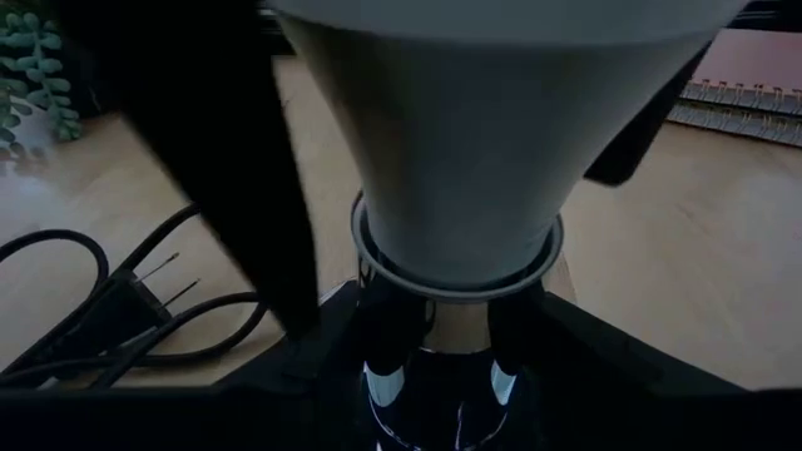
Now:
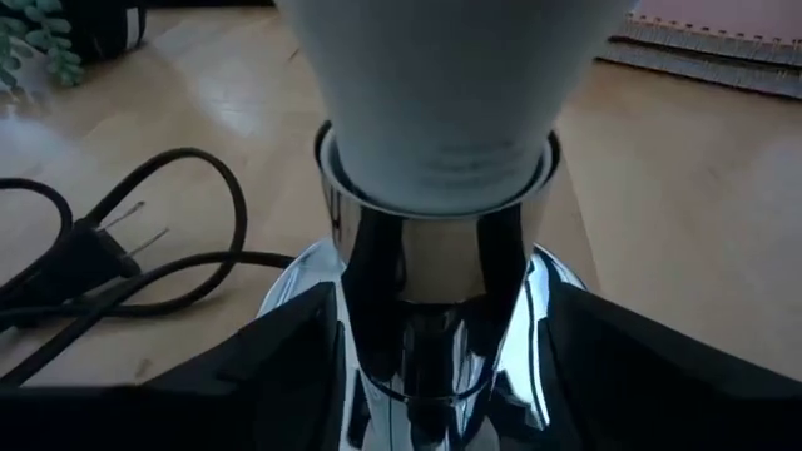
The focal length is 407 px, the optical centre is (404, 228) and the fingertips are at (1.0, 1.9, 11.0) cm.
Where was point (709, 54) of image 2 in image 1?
[710, 103]
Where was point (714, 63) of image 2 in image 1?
[717, 111]
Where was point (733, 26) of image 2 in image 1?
[733, 77]
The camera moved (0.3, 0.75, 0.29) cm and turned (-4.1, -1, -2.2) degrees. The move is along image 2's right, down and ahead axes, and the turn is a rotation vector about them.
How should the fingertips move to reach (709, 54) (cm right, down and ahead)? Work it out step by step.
Same point in image 1: (710, 103)
Lens distortion: too large to triangulate
Estimated depth ≈ 23.1 cm
Right of the camera ≈ 17.6 cm
Down from the camera ≈ -10.0 cm
From the fingertips = (right, down, depth) − fingertips = (17.6, -10.0, 23.1) − (1.0, 1.9, 11.0) = (16.6, -11.9, 12.1) cm
Would the fingertips close on that exact spot? no
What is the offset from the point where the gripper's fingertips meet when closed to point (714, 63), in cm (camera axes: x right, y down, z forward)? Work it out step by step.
Same point in image 1: (717, 111)
Lens distortion: too large to triangulate
Estimated depth ≈ 23.0 cm
Right of the camera ≈ 17.8 cm
Down from the camera ≈ -9.5 cm
From the fingertips = (right, down, depth) − fingertips = (17.8, -9.5, 23.0) − (1.0, 1.9, 11.0) = (16.8, -11.4, 12.0) cm
Would the fingertips close on that exact spot? no
